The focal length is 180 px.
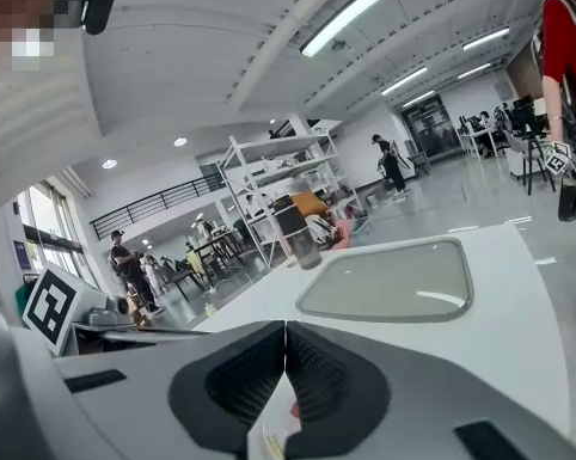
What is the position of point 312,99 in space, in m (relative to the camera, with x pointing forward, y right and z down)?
(3.463, 0.531, -2.865)

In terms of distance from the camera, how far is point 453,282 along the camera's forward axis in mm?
233

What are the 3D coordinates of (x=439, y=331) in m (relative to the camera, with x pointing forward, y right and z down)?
(0.181, 0.203, 0.136)

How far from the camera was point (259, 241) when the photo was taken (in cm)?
265.0

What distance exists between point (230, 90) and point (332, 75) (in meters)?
2.033

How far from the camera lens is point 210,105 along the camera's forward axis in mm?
2347

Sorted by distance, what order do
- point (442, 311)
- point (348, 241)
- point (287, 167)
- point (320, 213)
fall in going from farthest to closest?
point (287, 167)
point (320, 213)
point (348, 241)
point (442, 311)

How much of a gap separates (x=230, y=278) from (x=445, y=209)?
3575 millimetres

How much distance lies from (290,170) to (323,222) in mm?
1019

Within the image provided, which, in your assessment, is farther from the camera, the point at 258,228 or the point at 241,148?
the point at 258,228

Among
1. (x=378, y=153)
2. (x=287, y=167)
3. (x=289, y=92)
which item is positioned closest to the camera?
(x=287, y=167)

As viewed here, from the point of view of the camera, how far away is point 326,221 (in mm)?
1837

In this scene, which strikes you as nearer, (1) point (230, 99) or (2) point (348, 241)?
(2) point (348, 241)

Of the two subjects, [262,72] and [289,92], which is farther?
[289,92]

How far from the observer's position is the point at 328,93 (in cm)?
320.1

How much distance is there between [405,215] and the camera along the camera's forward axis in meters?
2.714

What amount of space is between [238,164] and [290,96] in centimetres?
197.4

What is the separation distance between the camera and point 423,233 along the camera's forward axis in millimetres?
1929

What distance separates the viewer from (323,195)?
3.138 m

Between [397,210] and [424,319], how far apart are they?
11.395 ft

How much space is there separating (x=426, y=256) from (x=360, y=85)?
191.39 inches

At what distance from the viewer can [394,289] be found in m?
0.305

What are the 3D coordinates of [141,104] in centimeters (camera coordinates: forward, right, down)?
(159.1, -179.2, -153.8)
